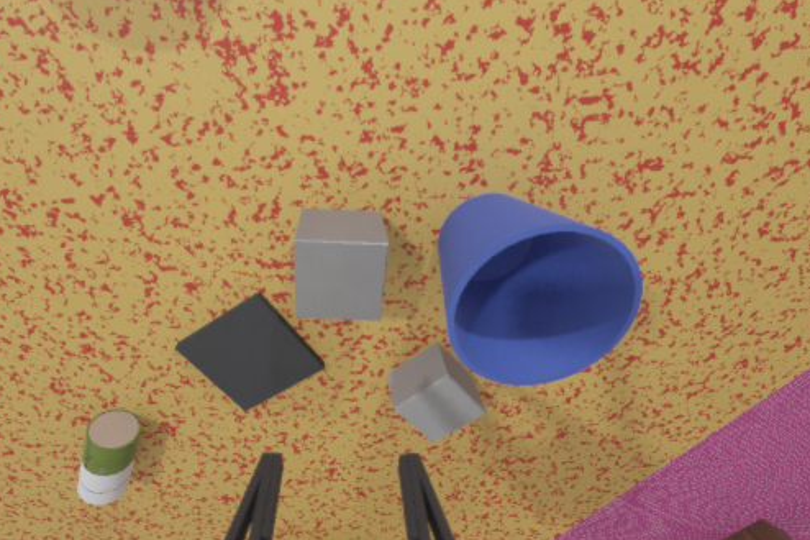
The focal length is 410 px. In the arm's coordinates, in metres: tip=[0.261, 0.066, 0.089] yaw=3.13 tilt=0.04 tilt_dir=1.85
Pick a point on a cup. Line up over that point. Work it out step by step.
Cup: pixel (533, 291)
Going straight down, the gripper lands at: (340, 290)
Offset right in the picture ≈ 0.106 m
Offset up in the picture ≈ -0.011 m
Picture right, in the arm's axes = (cos(yaw), sin(yaw)) = (cos(3.13), sin(3.13)) = (-1.000, 0.012)
Picture up, in the arm's axes = (-sin(yaw), cos(yaw)) = (-0.012, -1.000)
Move = offset right · picture right + offset up · picture up = 0.106 · (-1.000, 0.012) + (-0.011) · (-0.012, -1.000) = (-0.106, 0.012) m
New position = tip + move = (0.261, 0.066) + (-0.106, 0.012) = (0.155, 0.078) m
Length of the move = √((-0.106)² + 0.012²) = 0.107 m
Lined up before the move (within 0.02 m)? 0.107 ≥ 0.02, so no
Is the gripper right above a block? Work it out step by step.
Block: pixel (340, 265)
Going straight down, the gripper lands at: (340, 290)
Offset right in the picture ≈ 0.000 m
Offset up in the picture ≈ 0.014 m
Picture right, in the arm's axes = (cos(yaw), sin(yaw)) = (cos(3.13), sin(3.13)) = (-1.000, 0.012)
Picture up, in the arm's axes = (-sin(yaw), cos(yaw)) = (-0.012, -1.000)
Move = offset right · picture right + offset up · picture up = 0.000 · (-1.000, 0.012) + 0.014 · (-0.012, -1.000) = (0.000, -0.014) m
New position = tip + move = (0.261, 0.066) + (0.000, -0.014) = (0.261, 0.052) m
Length of the move = √(0.000² + (-0.014)²) = 0.014 m
Lined up (within 0.02 m)? 0.014 < 0.02, so yes
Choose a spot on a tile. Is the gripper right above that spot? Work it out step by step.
Tile: pixel (251, 353)
Going straight down, the gripper lands at: (340, 290)
Offset right in the picture ≈ -0.056 m
Offset up in the picture ≈ -0.070 m
Picture right, in the arm's axes = (cos(yaw), sin(yaw)) = (cos(3.13), sin(3.13)) = (-1.000, 0.012)
Picture up, in the arm's axes = (-sin(yaw), cos(yaw)) = (-0.012, -1.000)
Move = offset right · picture right + offset up · picture up = -0.056 · (-1.000, 0.012) + (-0.070) · (-0.012, -1.000) = (0.057, 0.069) m
New position = tip + move = (0.261, 0.066) + (0.057, 0.069) = (0.318, 0.135) m
Length of the move = √(0.057² + 0.069²) = 0.089 m
Lined up (within 0.02 m)? 0.089 ≥ 0.02, so no
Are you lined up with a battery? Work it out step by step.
Battery: pixel (109, 455)
Going straight down, the gripper lands at: (340, 290)
Offset right in the picture ≈ -0.150 m
Offset up in the picture ≈ -0.133 m
Picture right, in the arm's axes = (cos(yaw), sin(yaw)) = (cos(3.13), sin(3.13)) = (-1.000, 0.012)
Picture up, in the arm's axes = (-sin(yaw), cos(yaw)) = (-0.012, -1.000)
Move = offset right · picture right + offset up · picture up = -0.150 · (-1.000, 0.012) + (-0.133) · (-0.012, -1.000) = (0.152, 0.131) m
New position = tip + move = (0.261, 0.066) + (0.152, 0.131) = (0.413, 0.197) m
Length of the move = √(0.152² + 0.131²) = 0.201 m
Lined up (within 0.02 m)? 0.201 ≥ 0.02, so no
